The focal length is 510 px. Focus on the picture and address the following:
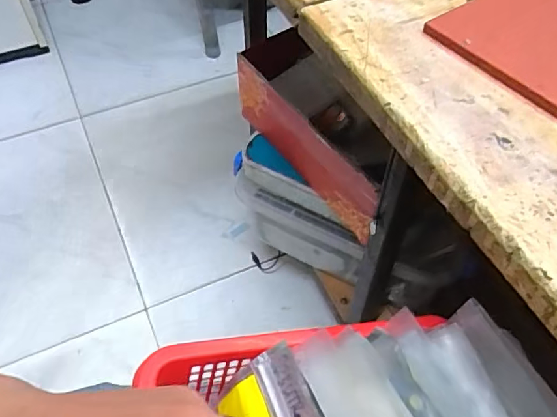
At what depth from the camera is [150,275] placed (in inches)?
42.33

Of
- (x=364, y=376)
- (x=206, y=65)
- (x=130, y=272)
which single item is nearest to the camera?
(x=364, y=376)

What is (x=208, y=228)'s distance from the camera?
1135 millimetres

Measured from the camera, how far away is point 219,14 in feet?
4.962

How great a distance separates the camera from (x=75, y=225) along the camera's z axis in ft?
3.759

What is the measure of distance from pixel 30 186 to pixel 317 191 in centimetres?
84.3

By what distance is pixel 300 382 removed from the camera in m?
0.245

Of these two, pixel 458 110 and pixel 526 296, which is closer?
pixel 526 296

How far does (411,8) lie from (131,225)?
0.939m

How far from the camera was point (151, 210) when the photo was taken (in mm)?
1177

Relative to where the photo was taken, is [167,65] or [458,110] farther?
[167,65]

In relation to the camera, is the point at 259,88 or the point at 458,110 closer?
the point at 458,110

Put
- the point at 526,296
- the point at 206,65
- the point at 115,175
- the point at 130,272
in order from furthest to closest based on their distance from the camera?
the point at 206,65
the point at 115,175
the point at 130,272
the point at 526,296

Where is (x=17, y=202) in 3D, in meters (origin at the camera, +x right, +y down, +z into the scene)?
(-0.614, -0.013, 1.202)

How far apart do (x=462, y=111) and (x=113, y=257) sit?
3.108 feet

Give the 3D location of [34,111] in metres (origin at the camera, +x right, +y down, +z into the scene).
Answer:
(-0.641, -0.255, 1.346)

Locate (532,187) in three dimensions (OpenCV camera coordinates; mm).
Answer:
(118, -10, 238)

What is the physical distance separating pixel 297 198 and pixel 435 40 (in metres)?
0.451

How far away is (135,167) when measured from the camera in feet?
4.166

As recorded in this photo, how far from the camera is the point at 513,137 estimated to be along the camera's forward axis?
257 mm

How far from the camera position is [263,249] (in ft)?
3.478

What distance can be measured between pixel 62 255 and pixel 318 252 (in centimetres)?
59.9

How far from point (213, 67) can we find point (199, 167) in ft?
1.407
